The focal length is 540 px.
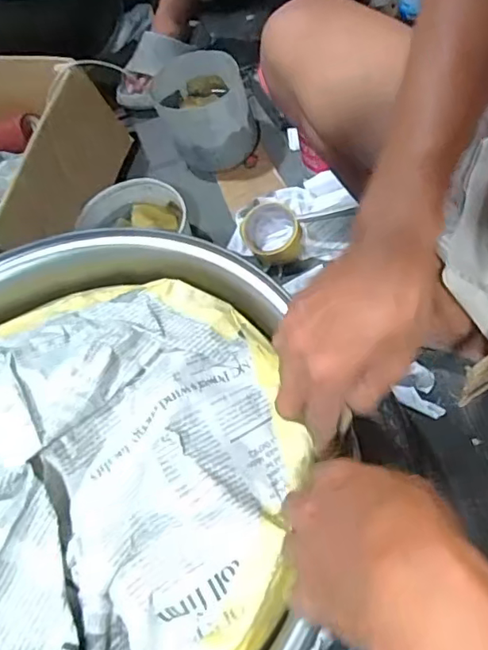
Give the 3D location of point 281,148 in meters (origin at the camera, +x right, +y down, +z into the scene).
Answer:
(0.074, -0.328, 0.944)

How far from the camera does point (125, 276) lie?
1.759ft

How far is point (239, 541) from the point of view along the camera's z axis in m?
0.387

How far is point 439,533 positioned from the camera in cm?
22.6

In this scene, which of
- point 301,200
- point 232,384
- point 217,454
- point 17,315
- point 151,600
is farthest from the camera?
point 301,200

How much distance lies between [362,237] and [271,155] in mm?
674

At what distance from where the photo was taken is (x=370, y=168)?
0.477 metres

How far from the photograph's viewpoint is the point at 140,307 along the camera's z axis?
1.553ft

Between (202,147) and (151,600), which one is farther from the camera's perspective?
(202,147)

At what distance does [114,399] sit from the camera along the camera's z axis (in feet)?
1.444

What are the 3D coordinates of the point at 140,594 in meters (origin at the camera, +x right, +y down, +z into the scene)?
(-0.059, 0.164, 0.379)

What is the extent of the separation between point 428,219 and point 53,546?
1.031ft

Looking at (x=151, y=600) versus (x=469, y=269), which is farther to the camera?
(x=469, y=269)

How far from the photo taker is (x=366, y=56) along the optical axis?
1.375ft

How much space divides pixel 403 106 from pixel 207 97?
70.2cm

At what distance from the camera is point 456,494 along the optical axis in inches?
25.19

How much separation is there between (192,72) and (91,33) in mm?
448

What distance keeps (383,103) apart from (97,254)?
0.963 ft

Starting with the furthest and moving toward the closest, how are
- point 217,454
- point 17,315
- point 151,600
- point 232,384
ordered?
point 17,315 > point 232,384 > point 217,454 > point 151,600

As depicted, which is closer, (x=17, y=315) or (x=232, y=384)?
(x=232, y=384)

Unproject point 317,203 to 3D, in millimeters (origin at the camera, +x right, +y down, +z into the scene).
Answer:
(125, -206, 852)

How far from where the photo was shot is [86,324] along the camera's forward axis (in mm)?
495

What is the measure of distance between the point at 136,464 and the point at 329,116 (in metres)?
0.322
